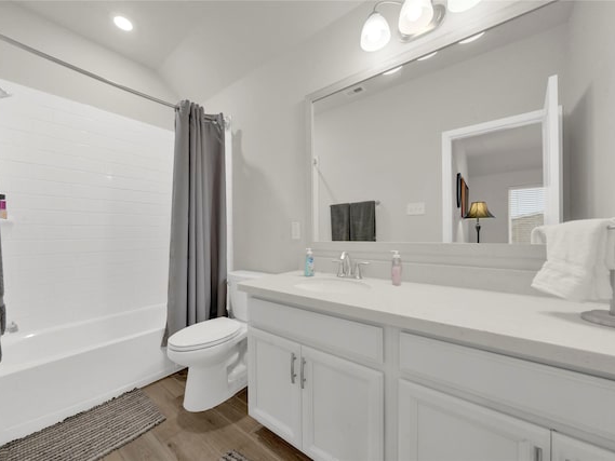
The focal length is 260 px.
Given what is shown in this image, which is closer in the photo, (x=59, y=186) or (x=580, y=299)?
(x=580, y=299)

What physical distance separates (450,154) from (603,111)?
479 millimetres

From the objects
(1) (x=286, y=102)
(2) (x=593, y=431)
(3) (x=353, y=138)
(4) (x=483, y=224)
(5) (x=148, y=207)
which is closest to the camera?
(2) (x=593, y=431)

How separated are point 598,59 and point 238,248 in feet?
7.24

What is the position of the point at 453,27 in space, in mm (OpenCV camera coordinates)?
(676, -949, 1237)

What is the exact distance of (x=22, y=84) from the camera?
175cm

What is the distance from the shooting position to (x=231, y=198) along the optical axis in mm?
2250

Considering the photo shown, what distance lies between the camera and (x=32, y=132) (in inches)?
69.7

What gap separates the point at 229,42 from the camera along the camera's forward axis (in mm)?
1965

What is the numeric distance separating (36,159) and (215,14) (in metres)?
1.67

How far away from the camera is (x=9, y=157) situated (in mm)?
1669

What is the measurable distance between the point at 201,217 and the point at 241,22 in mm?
1432

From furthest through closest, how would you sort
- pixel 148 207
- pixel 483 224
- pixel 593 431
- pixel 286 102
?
pixel 148 207 > pixel 286 102 > pixel 483 224 > pixel 593 431

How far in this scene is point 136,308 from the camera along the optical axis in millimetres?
2288

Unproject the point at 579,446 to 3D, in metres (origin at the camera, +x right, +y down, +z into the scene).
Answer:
(0.63, 0.50, 0.63)

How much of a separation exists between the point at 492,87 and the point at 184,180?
187 cm

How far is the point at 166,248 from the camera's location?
2.51 m

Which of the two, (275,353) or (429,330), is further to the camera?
(275,353)

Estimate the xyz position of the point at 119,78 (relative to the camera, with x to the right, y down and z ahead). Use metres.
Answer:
(-1.69, -1.36, 2.24)

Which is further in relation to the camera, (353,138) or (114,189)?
(114,189)

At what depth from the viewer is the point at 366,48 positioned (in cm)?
142

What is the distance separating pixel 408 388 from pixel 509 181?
94 centimetres

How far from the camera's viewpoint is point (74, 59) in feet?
6.52
